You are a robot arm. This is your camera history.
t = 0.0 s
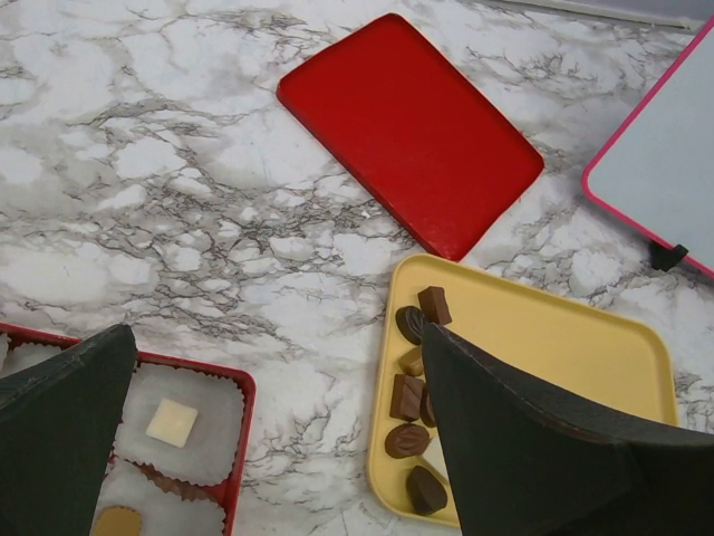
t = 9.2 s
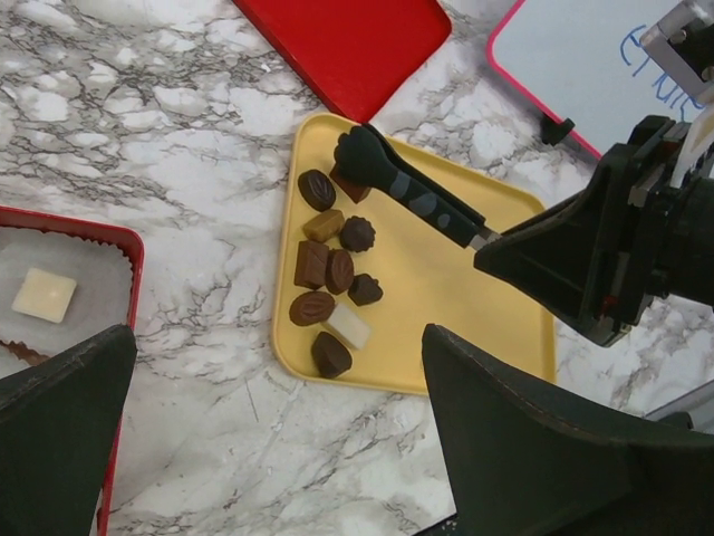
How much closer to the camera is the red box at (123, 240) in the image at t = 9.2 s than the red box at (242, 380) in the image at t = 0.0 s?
0.049 meters
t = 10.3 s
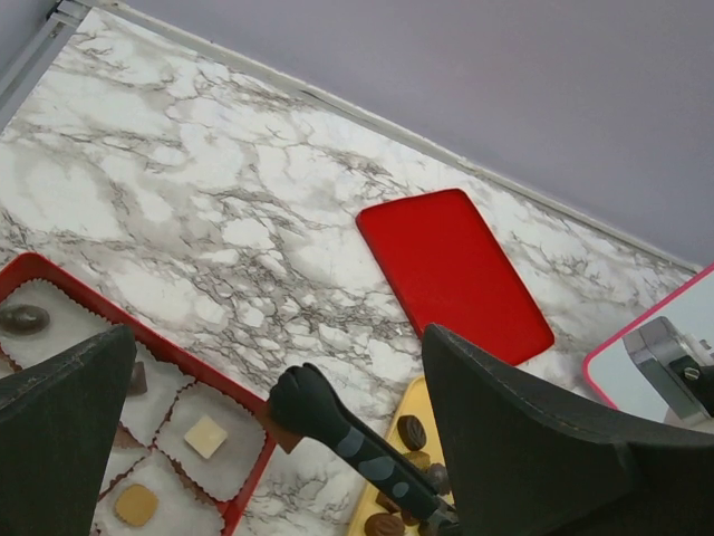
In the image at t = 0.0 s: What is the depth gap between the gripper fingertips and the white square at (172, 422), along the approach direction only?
Roughly 0.053 meters
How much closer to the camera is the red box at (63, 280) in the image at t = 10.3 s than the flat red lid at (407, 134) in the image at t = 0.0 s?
0.114 meters
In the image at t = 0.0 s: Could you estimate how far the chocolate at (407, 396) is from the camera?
Roughly 0.386 meters
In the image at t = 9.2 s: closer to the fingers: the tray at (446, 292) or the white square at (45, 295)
The white square
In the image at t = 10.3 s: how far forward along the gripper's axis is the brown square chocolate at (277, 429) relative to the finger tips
Roughly 0.049 meters
